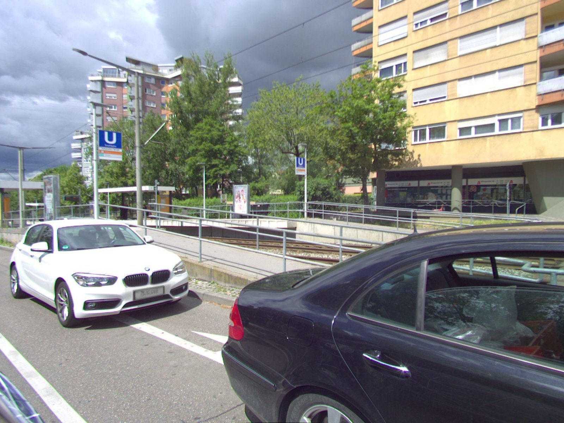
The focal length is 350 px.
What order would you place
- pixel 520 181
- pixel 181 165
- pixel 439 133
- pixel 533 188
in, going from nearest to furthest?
pixel 533 188
pixel 520 181
pixel 439 133
pixel 181 165

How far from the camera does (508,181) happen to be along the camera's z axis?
25617 millimetres

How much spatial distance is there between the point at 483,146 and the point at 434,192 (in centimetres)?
675

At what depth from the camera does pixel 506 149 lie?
22.3 meters

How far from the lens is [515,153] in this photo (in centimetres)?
2192

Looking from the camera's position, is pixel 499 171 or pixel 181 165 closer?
pixel 499 171

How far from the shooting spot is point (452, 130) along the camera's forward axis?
24.5m

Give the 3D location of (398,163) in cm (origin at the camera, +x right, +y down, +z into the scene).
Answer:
(906, -368, 2739)

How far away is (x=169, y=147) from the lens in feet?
169

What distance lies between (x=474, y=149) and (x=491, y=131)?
4.88ft

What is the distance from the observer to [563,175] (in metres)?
21.3

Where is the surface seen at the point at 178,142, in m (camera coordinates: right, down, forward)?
(-15.56, -10.16, 53.03)

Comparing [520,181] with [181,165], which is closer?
[520,181]

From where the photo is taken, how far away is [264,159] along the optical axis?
65371 millimetres

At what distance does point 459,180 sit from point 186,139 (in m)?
43.9

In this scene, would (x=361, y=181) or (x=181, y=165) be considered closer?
(x=361, y=181)

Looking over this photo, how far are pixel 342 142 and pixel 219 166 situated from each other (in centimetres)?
2811

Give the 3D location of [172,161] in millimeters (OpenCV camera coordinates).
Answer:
(-17029, -7563, 54556)

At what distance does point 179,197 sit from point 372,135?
39979 mm

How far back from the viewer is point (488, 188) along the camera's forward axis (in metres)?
26.8

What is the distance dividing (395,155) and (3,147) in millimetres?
42281

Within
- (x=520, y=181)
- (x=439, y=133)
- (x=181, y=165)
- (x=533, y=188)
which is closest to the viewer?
(x=533, y=188)

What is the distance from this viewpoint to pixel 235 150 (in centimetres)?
5188
